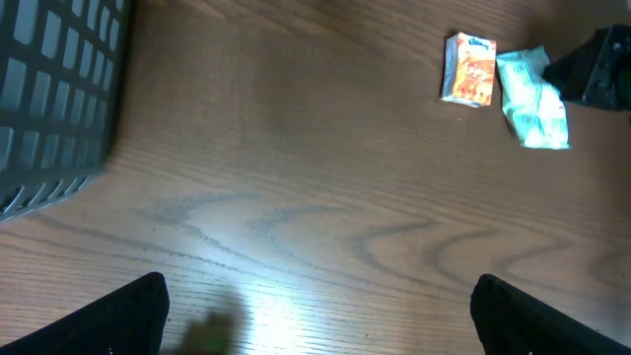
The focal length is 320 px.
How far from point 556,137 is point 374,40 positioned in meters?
0.25

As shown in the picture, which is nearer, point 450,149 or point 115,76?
point 115,76

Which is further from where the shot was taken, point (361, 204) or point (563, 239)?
point (563, 239)

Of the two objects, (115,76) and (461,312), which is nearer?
(115,76)

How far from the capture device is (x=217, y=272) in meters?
0.35

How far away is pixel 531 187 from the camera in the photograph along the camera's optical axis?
40.2 cm

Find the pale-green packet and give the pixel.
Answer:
(533,99)

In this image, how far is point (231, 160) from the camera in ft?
1.13

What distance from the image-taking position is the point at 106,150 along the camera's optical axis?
325 mm

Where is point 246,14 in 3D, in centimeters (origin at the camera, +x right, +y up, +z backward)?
(-7.7, 17.7, -34.4)

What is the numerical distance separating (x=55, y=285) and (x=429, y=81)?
460 millimetres

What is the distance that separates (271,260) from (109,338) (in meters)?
0.29

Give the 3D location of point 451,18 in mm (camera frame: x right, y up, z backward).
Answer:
(159, 191, -379)

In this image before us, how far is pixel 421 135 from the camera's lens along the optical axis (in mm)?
378

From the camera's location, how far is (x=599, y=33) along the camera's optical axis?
0.27m

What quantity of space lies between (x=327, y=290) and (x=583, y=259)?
13.46 inches

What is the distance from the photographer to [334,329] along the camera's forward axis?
14.47 inches

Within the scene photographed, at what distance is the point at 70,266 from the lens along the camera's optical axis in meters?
0.32
